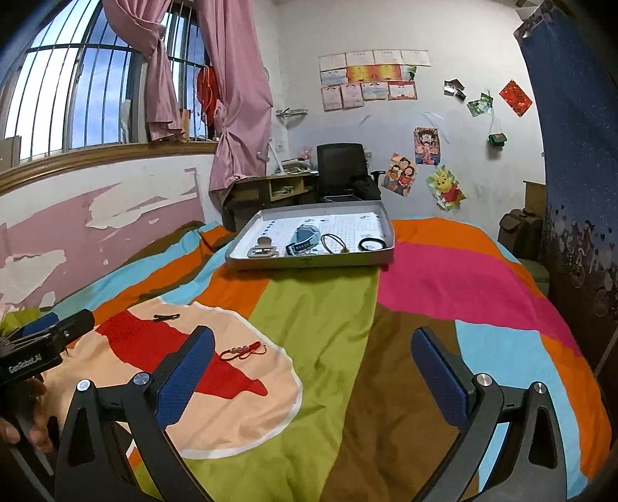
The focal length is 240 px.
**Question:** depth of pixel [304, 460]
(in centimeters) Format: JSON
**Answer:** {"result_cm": 16.8}

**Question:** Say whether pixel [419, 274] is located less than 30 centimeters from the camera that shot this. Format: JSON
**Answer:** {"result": false}

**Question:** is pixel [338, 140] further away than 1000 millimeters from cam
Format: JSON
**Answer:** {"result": true}

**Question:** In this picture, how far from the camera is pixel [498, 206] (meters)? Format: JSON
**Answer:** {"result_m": 1.736}

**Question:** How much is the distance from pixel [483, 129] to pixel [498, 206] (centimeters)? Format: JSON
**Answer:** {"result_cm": 76.7}

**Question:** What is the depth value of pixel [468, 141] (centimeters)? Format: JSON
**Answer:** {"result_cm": 165.6}

